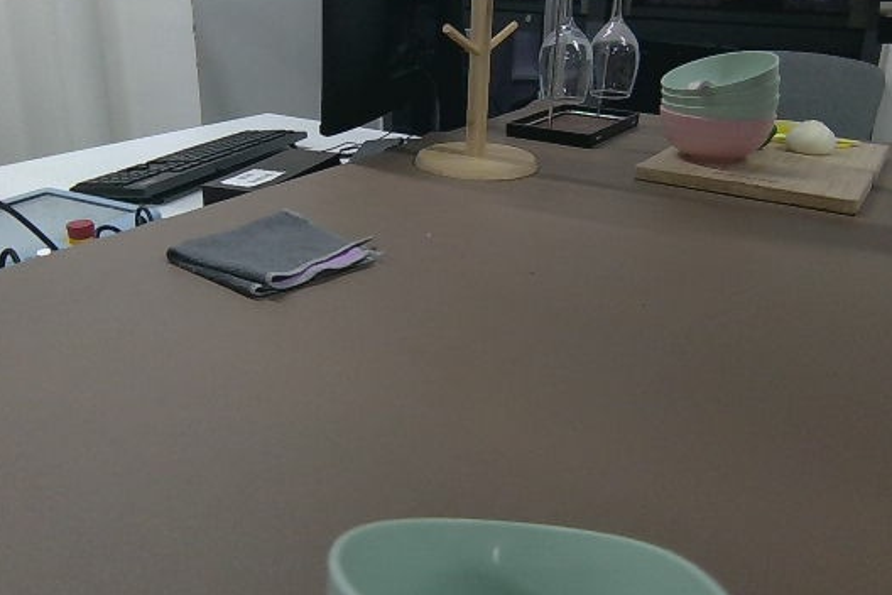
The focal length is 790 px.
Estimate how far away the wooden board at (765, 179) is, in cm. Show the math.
True size ≈ 25.3 cm
Opposite edges: (651, 182), (874, 178)
Size in pixels = √((874 - 651)² + (182 - 178)²) = 223 px
Depth = focal length · true size / size in pixels = 790 · 25.3 / 223 = 89.6 cm
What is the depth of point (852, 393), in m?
0.462
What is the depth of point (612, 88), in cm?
121.0
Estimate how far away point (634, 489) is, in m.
0.372
